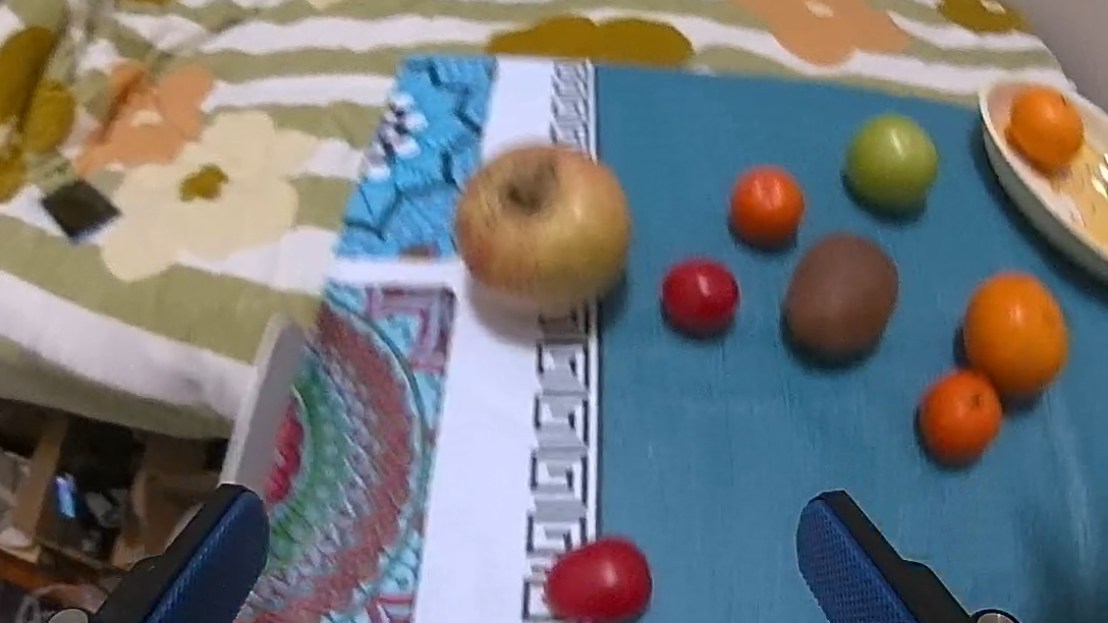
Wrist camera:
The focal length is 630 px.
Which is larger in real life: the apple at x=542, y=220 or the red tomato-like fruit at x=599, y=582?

The apple.

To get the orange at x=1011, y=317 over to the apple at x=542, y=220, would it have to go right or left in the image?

Left.

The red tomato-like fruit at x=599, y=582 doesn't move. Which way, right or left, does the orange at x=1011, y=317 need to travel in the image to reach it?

Left.

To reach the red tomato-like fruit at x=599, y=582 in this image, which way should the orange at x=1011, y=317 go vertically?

Down.

